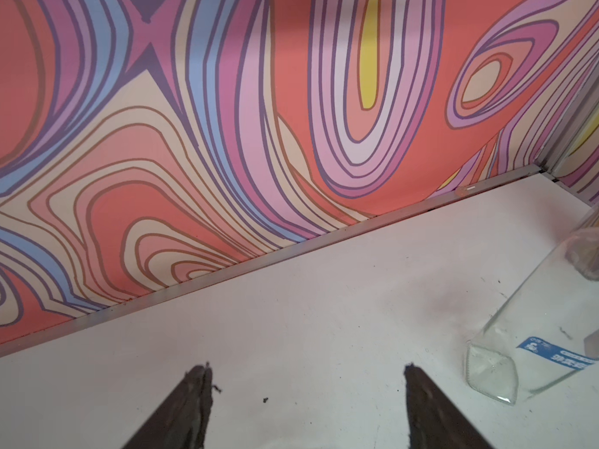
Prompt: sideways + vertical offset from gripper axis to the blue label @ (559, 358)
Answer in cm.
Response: right by 20.0cm, down by 10.5cm

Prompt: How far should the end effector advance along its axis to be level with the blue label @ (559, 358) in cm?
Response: about 9.3cm

